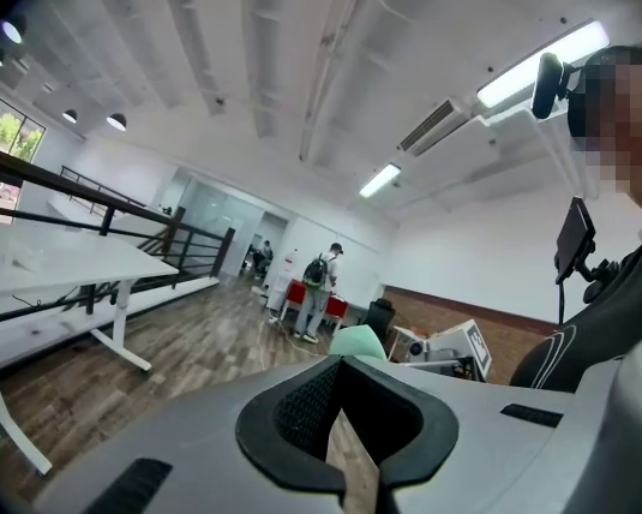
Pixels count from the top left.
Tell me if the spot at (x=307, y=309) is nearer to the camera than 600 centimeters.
Yes

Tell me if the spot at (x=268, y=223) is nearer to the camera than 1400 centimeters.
Yes

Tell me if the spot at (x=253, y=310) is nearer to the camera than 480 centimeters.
Yes

